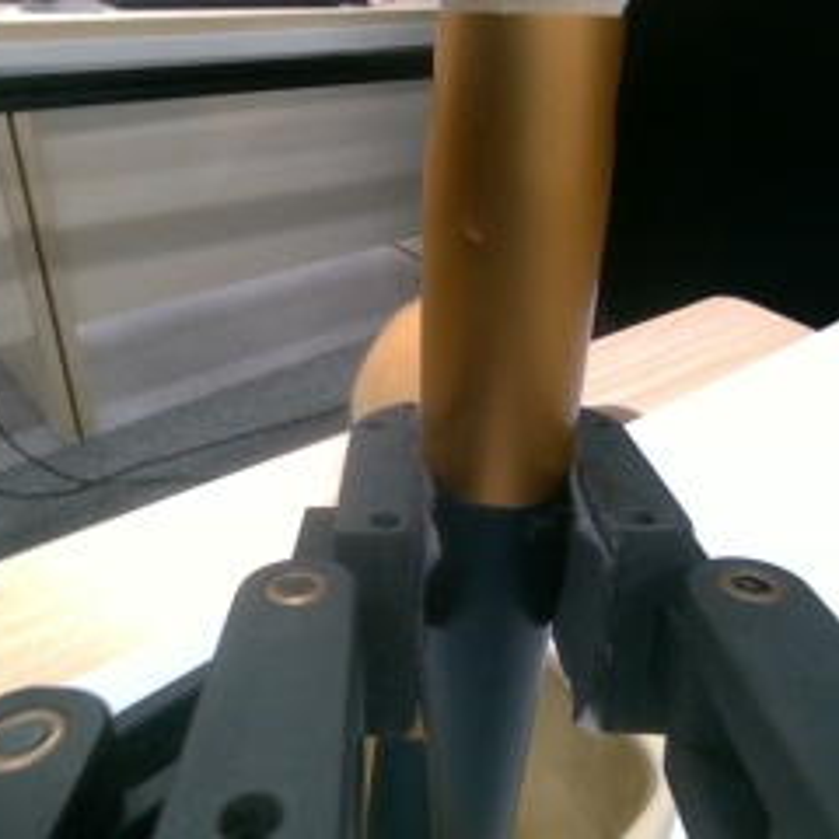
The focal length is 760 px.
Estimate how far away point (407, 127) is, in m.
1.599
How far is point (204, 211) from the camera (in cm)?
139.0
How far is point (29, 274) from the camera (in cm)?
122.9
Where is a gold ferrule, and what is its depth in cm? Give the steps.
Location: (519, 155)
Endpoints: (426, 250), (600, 265)
Size in the image = sqrt((600 - 426)^2 + (265 - 250)^2) = 175 px
True size ≈ 1.8 cm
Depth = focal length * true size / size in the image = 760 * 1.8 / 175 = 7.8 cm
